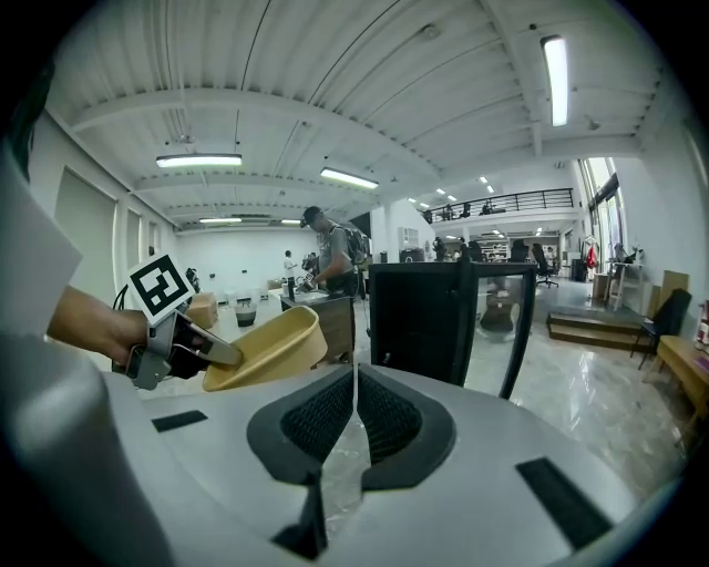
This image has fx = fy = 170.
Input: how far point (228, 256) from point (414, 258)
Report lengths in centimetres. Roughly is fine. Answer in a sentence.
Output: Measured point to point, point (228, 256) and point (414, 258) are 561 cm apart.
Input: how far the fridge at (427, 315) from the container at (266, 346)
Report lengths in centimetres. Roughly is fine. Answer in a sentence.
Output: Measured point to point, the fridge at (427, 315) and the container at (266, 346) are 77 cm apart.
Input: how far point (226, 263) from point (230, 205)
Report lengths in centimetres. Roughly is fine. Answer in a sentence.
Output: Measured point to point, point (226, 263) and point (230, 205) are 190 cm apart.
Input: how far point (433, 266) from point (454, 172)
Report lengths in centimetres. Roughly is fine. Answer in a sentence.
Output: Measured point to point, point (433, 266) and point (454, 172) are 350 cm apart.
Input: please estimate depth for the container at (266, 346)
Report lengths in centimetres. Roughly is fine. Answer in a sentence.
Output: The container at (266, 346) appears at a camera distance of 25 cm.
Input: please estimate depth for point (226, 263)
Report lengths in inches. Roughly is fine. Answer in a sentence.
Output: The camera is separated from point (226, 263) by 182 in.
